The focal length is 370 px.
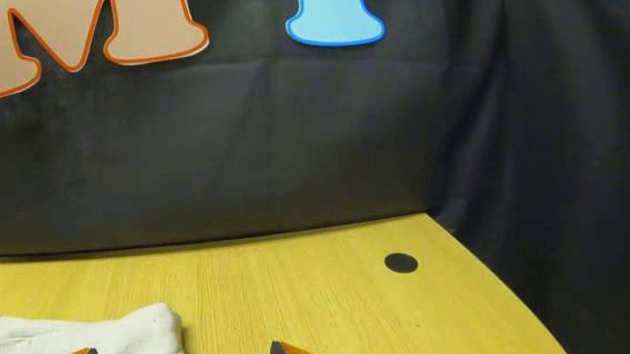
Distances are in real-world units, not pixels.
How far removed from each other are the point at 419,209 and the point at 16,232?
730 mm

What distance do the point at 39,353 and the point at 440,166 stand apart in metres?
0.719

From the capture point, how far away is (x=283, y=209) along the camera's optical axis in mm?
573

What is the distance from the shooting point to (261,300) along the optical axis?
1.471 feet

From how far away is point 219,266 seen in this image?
0.517 metres

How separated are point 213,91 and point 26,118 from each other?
0.265 m

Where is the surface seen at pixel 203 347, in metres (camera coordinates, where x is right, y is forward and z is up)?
(-0.114, 0.354, -0.223)

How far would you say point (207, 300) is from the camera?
0.438m

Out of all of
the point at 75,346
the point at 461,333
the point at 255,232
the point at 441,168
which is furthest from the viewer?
the point at 441,168

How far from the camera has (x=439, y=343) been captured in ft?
1.263

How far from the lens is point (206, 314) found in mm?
410

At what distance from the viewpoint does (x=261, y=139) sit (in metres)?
0.514

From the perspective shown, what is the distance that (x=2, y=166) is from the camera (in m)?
0.367

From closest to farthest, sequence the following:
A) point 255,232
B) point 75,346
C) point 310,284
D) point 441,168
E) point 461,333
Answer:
point 75,346, point 461,333, point 310,284, point 255,232, point 441,168

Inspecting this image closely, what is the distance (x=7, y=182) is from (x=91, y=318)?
266 mm

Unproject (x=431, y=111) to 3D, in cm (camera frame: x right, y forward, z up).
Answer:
(21.6, 61.3, 13.1)

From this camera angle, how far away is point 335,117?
0.545 meters

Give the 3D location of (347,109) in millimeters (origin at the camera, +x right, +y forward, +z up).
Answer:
(55, 549, 115)

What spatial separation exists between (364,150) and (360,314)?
28.6 cm

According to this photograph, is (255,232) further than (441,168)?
No

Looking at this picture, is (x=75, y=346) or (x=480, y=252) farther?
(x=480, y=252)

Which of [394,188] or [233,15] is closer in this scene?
[233,15]

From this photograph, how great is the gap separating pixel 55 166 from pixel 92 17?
249 mm
